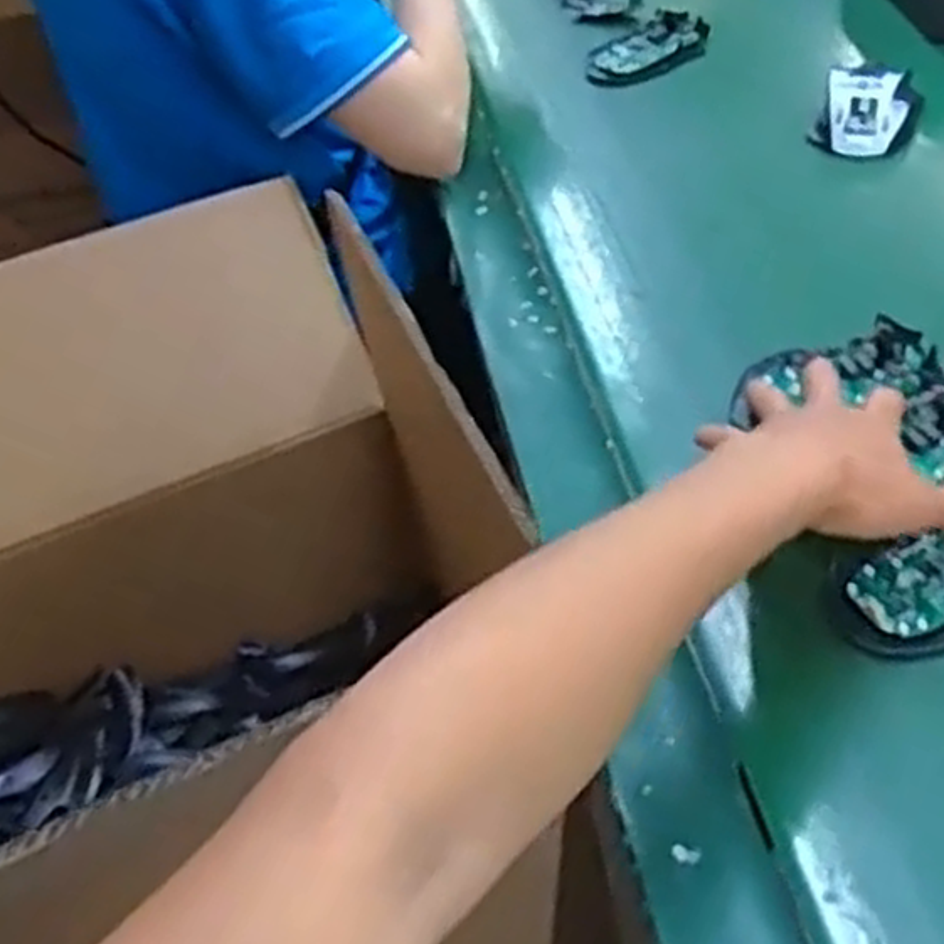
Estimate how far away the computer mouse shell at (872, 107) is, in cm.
92.6
